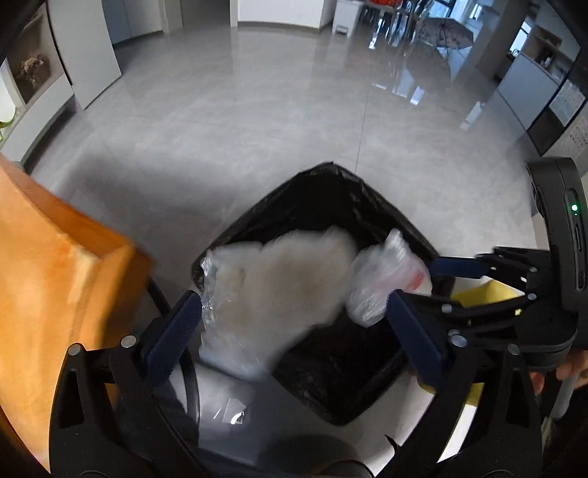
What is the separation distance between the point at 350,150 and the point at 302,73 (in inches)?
21.72

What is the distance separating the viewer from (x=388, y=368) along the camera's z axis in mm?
281

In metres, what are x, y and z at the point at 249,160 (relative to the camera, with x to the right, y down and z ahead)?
(-0.134, -0.217, 0.628)

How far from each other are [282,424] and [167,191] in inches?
26.33

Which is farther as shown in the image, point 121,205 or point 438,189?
point 438,189

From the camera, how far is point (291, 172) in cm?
62.2

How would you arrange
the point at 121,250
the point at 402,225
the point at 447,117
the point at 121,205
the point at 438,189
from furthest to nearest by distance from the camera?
the point at 447,117 > the point at 438,189 > the point at 121,205 > the point at 402,225 > the point at 121,250

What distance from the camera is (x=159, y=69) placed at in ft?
2.90

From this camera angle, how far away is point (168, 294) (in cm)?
46.0

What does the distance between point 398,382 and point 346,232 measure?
39.6 centimetres

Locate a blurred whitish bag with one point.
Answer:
[279, 279]

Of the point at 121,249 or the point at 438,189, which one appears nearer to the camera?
the point at 121,249

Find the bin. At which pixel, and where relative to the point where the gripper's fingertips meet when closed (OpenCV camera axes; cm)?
(331, 206), offset (6.7, -8.9, 28.9)

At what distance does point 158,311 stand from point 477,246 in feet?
3.17

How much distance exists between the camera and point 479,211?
667 mm

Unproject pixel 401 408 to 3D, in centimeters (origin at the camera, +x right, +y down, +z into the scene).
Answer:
(26.6, 43.2, 39.7)

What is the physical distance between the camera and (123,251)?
0.260 feet

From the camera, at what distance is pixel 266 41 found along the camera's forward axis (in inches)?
42.11

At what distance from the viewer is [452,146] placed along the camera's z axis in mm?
805
